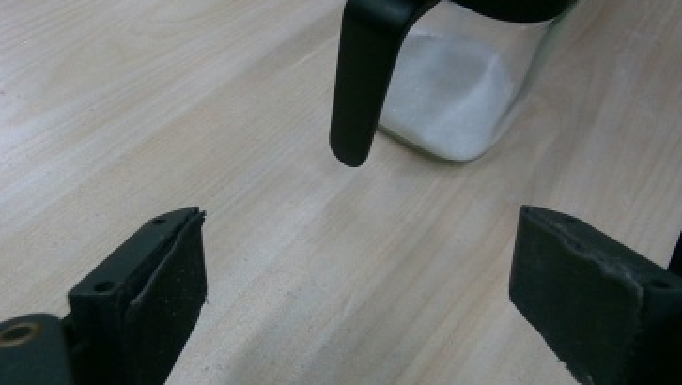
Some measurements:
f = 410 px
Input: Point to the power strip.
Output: Not found.
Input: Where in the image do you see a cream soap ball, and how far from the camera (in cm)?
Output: Not in this picture.
Input: Give a pixel on the jar, and its distance along the optical axis in cm.
Output: (465, 87), 16.7 cm
